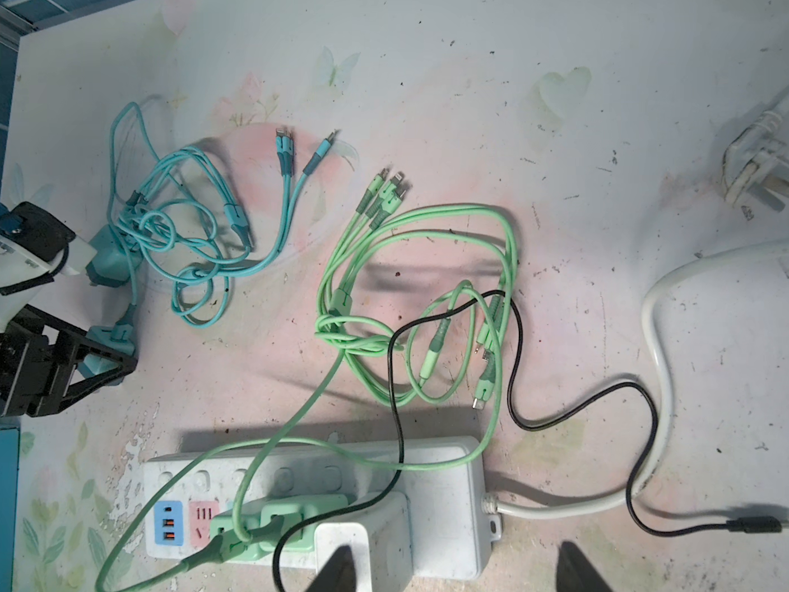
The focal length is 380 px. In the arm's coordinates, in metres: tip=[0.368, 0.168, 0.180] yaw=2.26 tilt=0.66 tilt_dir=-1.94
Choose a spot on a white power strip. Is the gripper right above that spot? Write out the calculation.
White power strip: pixel (454, 531)
Going straight down, the gripper lands at: (537, 454)
Error right in the image: about -0.047 m
Error up in the image: about -0.041 m
Image right, in the arm's axes = (cos(yaw), sin(yaw)) = (cos(2.26), sin(2.26)) = (-0.636, 0.772)
Image up, in the arm's axes = (-sin(yaw), cos(yaw)) = (-0.772, -0.636)
Move = error right * image right + error up * image up = -0.047 * (-0.636, 0.772) + (-0.041) * (-0.772, -0.636) = (0.062, -0.010) m
Goal = tip + move = (0.368, 0.168) + (0.062, -0.010) = (0.430, 0.158) m
Length of the move = sqrt(0.062^2 + (-0.010)^2) = 0.063 m
Lined up (within 0.02 m)? 0.063 >= 0.02, so no
